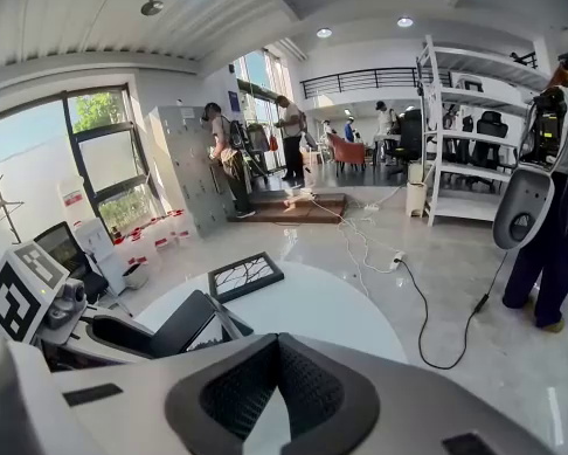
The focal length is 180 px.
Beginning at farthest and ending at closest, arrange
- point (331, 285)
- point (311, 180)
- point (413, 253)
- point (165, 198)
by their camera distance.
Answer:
point (311, 180), point (165, 198), point (413, 253), point (331, 285)

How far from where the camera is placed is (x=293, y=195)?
272.5 cm

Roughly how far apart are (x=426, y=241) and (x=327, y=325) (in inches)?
69.64

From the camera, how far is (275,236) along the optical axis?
200.7 cm

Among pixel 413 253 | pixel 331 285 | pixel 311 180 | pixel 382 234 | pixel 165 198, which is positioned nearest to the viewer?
pixel 331 285

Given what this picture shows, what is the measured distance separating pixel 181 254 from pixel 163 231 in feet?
1.344

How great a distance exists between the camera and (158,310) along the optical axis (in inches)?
11.88

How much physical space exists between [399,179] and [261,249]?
2380mm

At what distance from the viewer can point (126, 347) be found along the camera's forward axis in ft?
0.418

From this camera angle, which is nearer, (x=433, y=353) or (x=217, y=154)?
(x=433, y=353)

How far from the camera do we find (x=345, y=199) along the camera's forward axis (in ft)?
8.054

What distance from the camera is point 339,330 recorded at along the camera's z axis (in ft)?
0.709

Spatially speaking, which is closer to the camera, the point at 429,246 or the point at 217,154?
the point at 429,246

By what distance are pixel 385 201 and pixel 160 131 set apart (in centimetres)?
304.6

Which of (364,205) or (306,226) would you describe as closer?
(306,226)

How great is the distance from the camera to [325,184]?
2.864 m

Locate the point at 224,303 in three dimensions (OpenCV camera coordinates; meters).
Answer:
(-0.111, 0.141, 0.301)

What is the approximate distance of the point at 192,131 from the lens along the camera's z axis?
213.6 cm

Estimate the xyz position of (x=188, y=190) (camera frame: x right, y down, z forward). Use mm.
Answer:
(-1239, -514, 2154)

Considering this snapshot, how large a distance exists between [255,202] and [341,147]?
1.911m

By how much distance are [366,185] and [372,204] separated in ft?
0.935

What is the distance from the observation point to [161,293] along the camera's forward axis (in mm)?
1359

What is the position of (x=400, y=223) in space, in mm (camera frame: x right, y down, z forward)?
(1324, -68, 1822)
